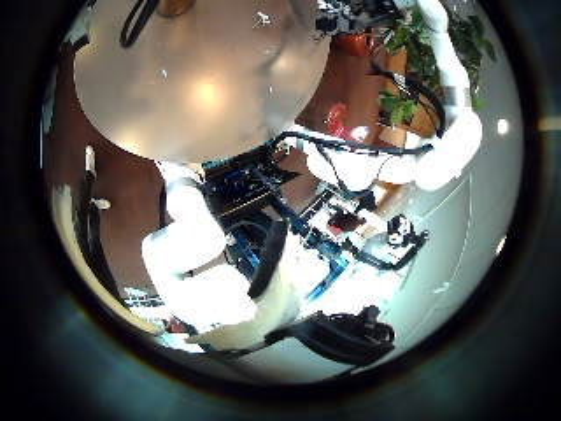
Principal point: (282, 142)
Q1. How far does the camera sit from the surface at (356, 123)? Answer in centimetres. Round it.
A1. About 334 centimetres from the camera.

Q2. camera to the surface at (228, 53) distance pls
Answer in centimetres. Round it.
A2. That's 28 centimetres.

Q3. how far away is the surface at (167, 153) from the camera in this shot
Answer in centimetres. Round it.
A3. The surface at (167, 153) sits about 27 centimetres away.

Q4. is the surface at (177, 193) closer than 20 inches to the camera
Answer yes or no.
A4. Yes.

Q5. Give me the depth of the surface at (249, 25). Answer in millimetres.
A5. The camera is 280 millimetres from the surface at (249, 25).

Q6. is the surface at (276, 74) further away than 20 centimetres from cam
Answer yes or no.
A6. Yes.

